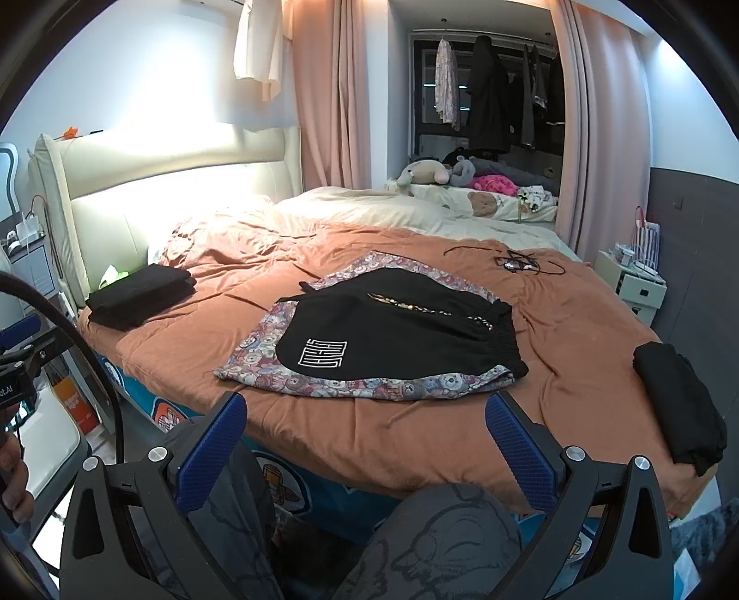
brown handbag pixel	Not found.
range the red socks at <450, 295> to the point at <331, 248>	Not found.
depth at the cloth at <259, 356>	44.3 cm.
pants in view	Yes.
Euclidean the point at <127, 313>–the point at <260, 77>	151.1 cm.
